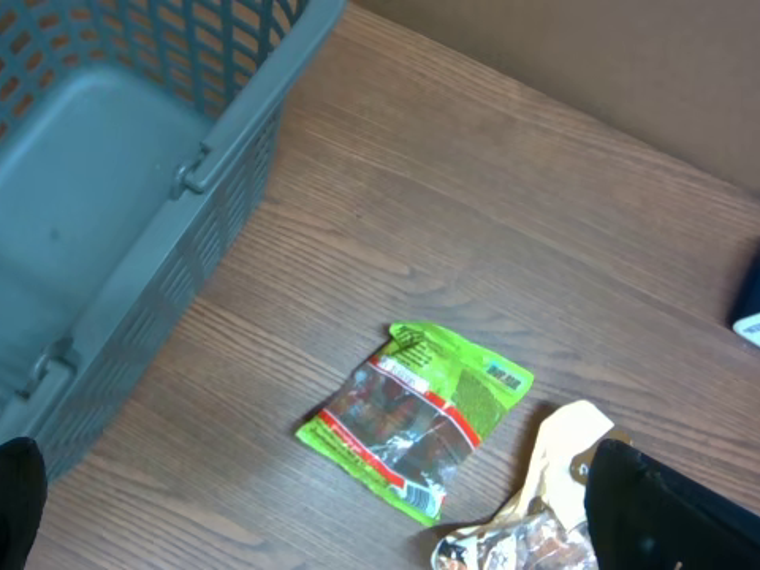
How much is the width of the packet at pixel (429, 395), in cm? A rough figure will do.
I'd say 12 cm.

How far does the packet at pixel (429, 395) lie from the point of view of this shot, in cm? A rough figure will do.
Maybe 44 cm.

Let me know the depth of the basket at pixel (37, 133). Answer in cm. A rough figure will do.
51 cm or so.

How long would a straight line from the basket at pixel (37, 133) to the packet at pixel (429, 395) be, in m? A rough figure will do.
roughly 0.45 m

